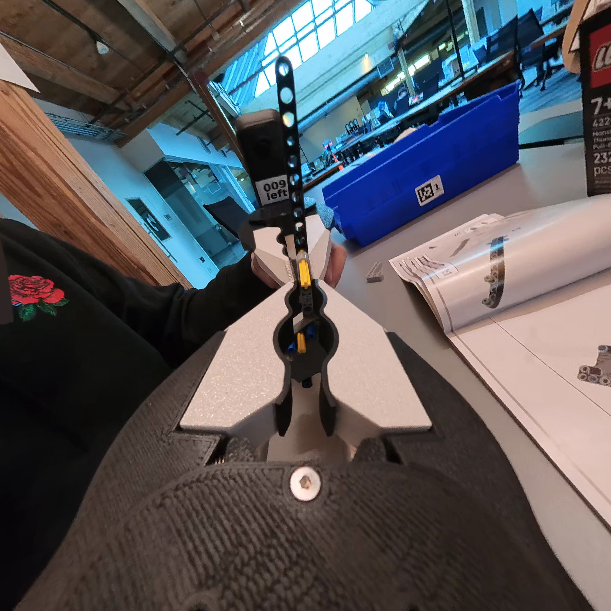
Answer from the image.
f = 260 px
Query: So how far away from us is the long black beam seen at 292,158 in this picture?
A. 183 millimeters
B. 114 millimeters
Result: B
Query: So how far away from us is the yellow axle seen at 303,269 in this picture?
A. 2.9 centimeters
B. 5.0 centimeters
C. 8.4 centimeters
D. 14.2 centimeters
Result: D
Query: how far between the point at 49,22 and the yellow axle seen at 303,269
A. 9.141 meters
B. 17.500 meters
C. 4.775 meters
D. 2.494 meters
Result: C
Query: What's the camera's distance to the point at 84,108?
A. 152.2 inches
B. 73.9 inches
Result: A
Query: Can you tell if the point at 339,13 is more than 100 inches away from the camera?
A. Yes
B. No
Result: A
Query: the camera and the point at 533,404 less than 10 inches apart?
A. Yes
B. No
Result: A
